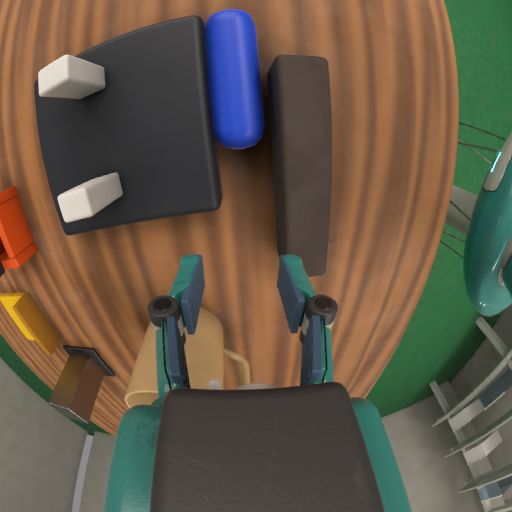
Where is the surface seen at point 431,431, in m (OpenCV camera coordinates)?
(3.494, 3.494, 2.653)

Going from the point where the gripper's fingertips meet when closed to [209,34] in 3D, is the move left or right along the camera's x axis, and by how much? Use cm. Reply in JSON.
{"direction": "left", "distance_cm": 2.7}

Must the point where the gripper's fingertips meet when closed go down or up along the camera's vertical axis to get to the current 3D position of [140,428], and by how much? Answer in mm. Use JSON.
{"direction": "down", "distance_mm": 24}

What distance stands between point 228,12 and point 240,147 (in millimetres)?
118

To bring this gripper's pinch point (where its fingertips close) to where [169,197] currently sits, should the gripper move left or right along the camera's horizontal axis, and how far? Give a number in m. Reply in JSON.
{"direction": "left", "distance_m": 0.065}

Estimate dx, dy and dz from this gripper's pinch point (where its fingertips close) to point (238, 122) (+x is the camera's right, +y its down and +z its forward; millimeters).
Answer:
(-4, -115, 15)

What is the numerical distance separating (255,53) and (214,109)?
57 millimetres

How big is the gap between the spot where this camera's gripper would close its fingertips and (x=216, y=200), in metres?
0.086

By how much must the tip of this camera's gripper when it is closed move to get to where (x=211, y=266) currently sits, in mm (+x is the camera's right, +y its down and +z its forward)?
(-42, -4, 125)

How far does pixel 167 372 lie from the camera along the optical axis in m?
0.069

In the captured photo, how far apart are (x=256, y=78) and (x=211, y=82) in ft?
0.113

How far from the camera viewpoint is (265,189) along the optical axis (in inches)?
8.67

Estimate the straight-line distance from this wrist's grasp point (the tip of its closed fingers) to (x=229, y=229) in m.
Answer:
0.114

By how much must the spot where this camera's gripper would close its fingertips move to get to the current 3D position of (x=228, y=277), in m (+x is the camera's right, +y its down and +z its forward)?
(-0.024, 0.009, 0.134)

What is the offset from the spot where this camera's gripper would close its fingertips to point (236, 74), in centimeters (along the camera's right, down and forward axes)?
(-0.6, -14.8, -0.4)

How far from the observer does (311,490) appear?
0.018 m

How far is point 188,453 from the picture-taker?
0.022 metres

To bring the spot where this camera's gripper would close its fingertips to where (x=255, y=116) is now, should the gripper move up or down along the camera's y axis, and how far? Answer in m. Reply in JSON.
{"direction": "up", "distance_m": 0.121}

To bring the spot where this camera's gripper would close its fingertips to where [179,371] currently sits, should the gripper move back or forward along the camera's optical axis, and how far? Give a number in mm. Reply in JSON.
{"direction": "back", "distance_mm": 66}

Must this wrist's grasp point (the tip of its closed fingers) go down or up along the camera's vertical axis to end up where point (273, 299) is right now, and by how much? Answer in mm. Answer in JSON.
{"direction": "down", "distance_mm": 40}
